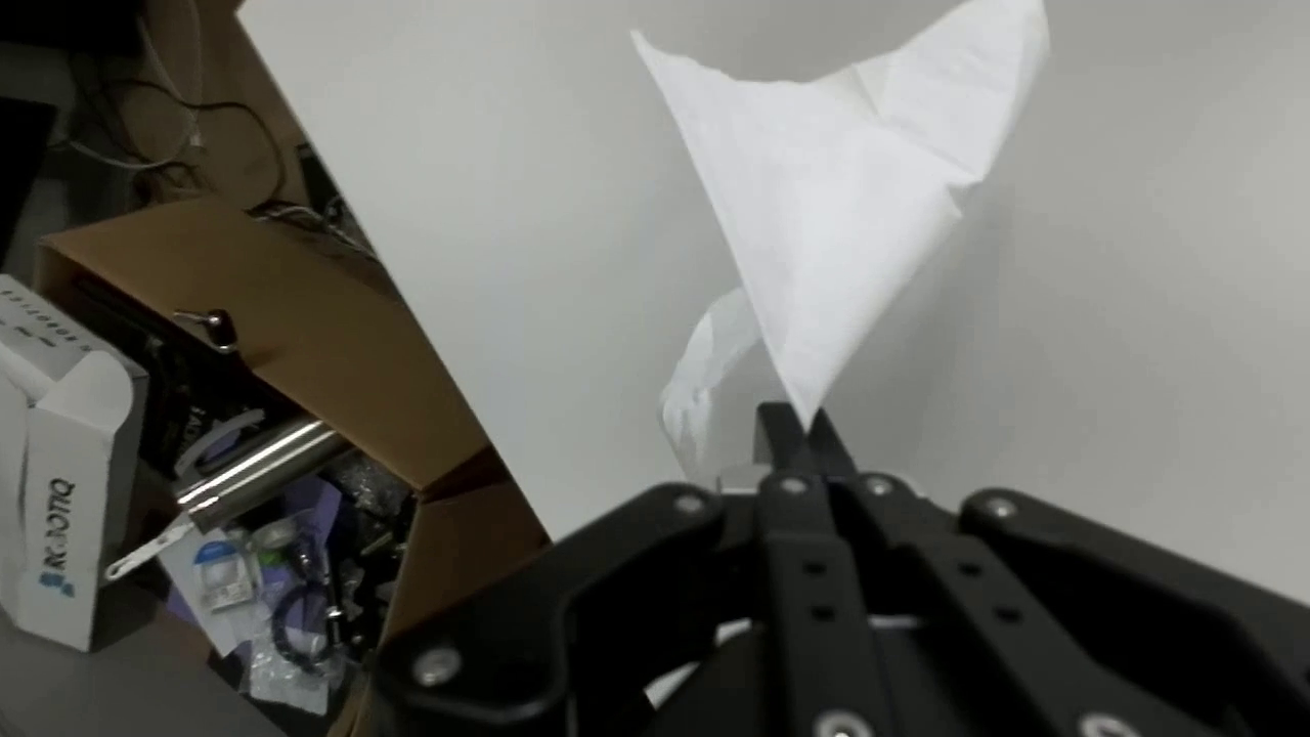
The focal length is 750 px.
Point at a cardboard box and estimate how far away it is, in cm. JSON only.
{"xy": [70, 382], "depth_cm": 99.4}
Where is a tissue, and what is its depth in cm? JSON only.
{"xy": [843, 160], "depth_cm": 17.3}
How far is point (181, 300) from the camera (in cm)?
105.5
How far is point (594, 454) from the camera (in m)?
0.492
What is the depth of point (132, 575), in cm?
117.8
